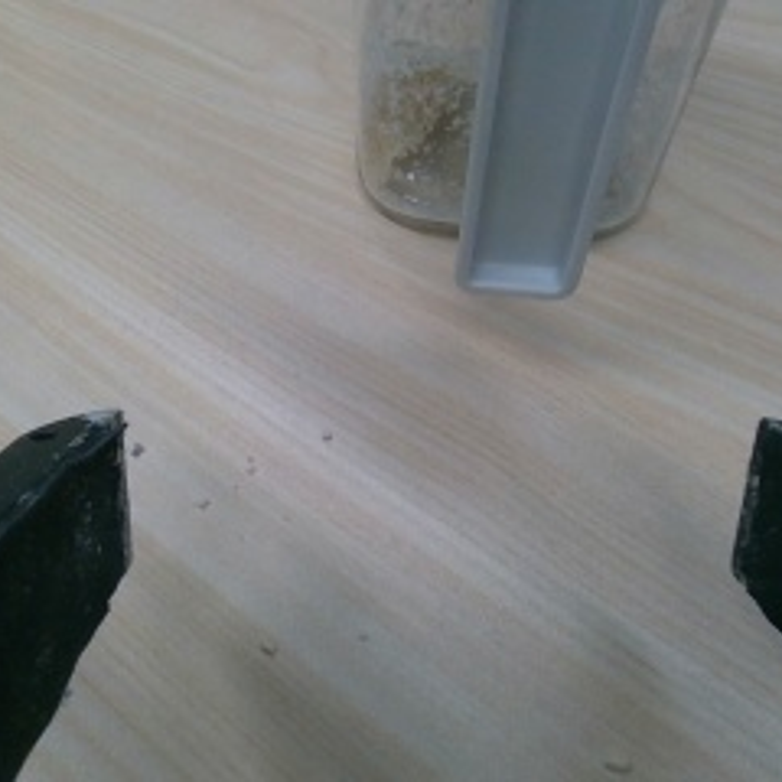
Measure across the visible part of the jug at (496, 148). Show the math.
Real size ≈ 6.8 cm
Endpoints: (360, 148), (666, 148)
Apparent size = 666 - 360 = 306 px
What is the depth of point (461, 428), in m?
0.142
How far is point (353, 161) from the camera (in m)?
0.190
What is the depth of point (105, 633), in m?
0.119
